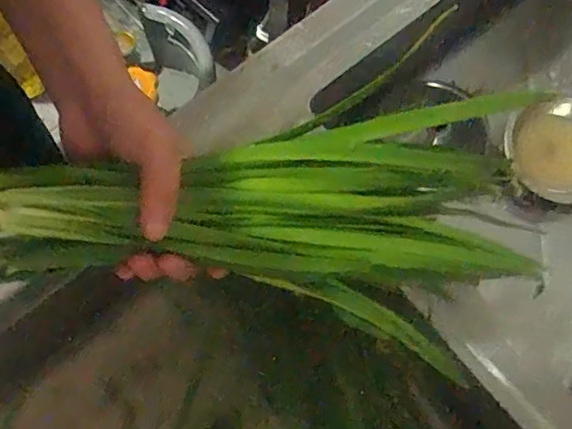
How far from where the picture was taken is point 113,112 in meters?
0.316

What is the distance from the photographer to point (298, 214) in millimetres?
326

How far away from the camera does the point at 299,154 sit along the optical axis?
32.1cm

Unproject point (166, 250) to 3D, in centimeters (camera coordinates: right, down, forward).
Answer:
(-6.5, 2.0, 31.0)

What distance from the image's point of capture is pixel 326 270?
33.1cm

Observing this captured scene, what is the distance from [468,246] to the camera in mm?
367

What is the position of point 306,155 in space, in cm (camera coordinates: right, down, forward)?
(1.2, -3.3, 32.2)

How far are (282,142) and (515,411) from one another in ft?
1.037

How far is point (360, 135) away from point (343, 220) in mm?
50

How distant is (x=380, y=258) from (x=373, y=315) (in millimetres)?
37

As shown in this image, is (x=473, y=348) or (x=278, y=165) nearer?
(x=278, y=165)

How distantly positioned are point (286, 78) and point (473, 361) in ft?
0.996

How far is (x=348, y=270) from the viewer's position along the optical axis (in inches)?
13.13

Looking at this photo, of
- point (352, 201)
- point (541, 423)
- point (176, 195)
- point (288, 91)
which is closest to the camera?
point (176, 195)

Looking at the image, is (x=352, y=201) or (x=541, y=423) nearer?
(x=352, y=201)

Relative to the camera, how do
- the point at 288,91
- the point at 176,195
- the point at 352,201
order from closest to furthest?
the point at 176,195, the point at 352,201, the point at 288,91

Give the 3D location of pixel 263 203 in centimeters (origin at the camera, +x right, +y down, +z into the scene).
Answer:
(-1.3, -0.7, 31.9)

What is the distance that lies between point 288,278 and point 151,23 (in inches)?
18.43

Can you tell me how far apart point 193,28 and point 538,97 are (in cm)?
44.2

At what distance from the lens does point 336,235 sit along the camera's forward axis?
33.1cm

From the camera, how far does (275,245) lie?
320mm

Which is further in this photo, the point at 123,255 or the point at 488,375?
the point at 488,375

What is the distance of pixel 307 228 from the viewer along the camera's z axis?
12.88 inches
